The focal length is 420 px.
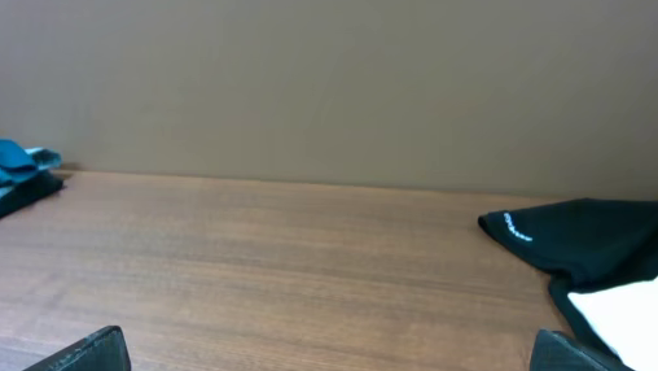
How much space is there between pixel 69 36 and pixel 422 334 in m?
0.670

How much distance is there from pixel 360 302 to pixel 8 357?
12.01 inches

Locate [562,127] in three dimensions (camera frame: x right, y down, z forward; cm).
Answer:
(30.6, -7.5, 54.0)

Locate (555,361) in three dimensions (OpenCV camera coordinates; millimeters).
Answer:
(47, 37, 85)

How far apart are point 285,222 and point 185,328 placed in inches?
8.08

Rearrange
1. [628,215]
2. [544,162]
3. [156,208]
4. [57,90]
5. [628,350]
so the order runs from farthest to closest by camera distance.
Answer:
[57,90], [156,208], [544,162], [628,215], [628,350]

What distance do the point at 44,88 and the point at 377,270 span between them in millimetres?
642

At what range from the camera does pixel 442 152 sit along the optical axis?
59.2 centimetres

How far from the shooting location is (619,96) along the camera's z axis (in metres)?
0.508

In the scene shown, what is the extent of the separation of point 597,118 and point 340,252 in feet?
1.214

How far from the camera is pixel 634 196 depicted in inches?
21.92

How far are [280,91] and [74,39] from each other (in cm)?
33.7

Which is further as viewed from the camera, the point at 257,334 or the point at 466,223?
the point at 466,223

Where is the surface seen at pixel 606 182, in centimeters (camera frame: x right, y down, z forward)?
(37.7, -0.4, 55.6)

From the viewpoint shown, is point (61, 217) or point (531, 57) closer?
point (531, 57)

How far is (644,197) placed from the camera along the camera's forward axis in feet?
1.819

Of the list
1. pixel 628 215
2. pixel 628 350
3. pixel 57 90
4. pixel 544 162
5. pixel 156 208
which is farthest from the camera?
pixel 57 90

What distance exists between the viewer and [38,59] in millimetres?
688

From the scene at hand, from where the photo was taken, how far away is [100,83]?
2.230 ft

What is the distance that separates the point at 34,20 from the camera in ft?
2.161

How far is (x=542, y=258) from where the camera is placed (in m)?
0.436

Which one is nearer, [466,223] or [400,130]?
[466,223]

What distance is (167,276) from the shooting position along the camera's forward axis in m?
0.452
